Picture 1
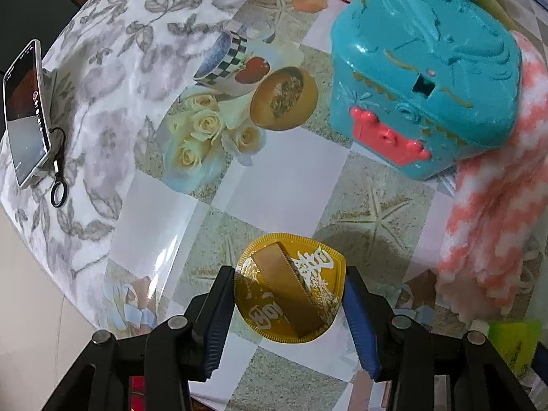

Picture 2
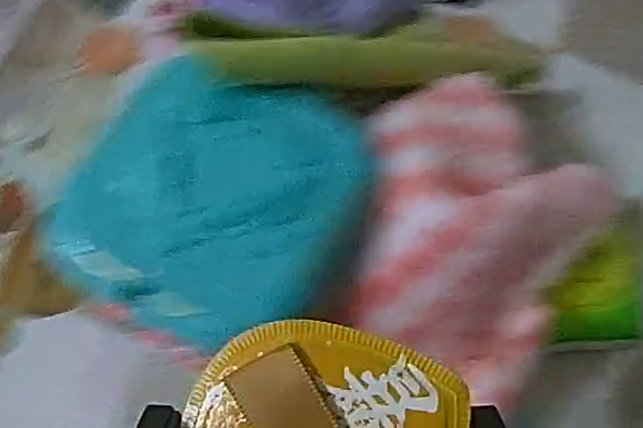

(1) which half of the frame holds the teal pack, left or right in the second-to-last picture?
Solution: right
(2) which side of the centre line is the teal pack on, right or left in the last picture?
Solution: left
